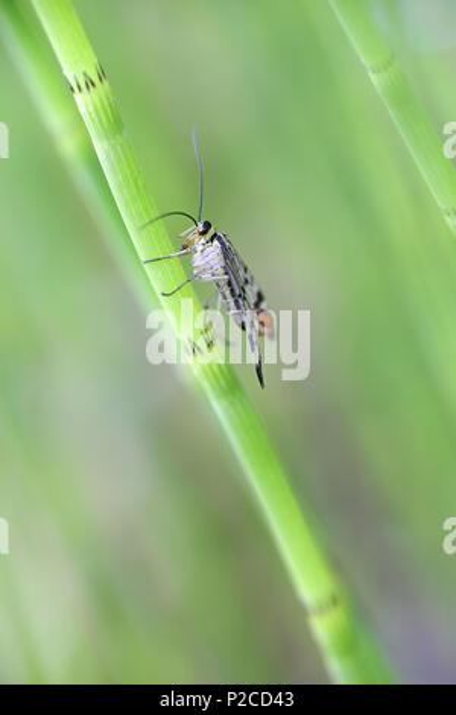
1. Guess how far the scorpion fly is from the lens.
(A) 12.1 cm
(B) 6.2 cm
(A) 12.1 cm
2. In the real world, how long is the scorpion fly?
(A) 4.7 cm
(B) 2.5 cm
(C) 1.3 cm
(B) 2.5 cm
